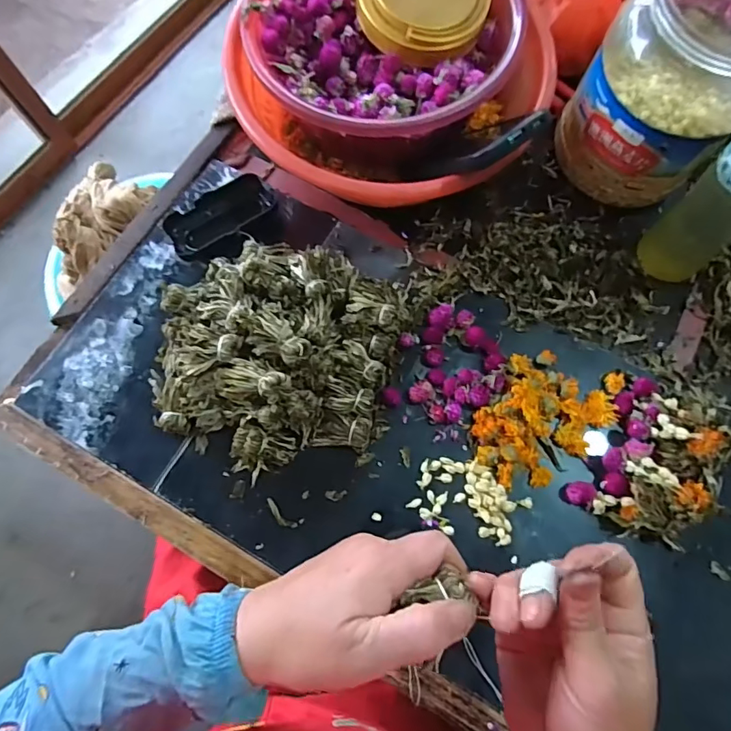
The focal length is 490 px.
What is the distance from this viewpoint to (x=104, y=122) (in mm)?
1309

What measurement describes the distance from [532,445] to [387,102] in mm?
324

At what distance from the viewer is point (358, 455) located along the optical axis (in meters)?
0.426

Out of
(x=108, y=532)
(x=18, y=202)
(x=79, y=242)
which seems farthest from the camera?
(x=18, y=202)

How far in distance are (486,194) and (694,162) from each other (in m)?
0.188

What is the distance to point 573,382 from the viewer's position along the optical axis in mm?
437

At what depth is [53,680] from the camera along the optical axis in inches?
10.48

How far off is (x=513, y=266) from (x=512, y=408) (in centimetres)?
14.2

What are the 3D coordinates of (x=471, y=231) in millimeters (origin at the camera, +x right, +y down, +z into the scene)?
(111, -138, 501)

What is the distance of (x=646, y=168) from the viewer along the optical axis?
0.440m

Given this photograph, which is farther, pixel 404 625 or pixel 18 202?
pixel 18 202

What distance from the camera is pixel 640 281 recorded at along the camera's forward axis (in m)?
0.472

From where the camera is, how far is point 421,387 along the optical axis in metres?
0.440

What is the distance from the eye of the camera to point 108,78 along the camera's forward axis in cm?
128.4

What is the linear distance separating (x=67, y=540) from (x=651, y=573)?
1072 mm

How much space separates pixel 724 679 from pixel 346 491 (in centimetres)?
33.2

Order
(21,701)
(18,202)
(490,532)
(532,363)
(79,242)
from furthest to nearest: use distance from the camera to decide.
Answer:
(18,202) > (79,242) > (532,363) > (490,532) > (21,701)

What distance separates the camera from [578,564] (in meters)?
0.252

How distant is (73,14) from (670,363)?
2127 mm

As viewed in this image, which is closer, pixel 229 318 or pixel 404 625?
pixel 404 625

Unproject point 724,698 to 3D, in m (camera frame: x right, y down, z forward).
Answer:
(0.280, 0.259, 0.376)

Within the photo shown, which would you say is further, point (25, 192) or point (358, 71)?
point (25, 192)

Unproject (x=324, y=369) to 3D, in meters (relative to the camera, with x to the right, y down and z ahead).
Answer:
(-0.034, 0.004, 0.412)
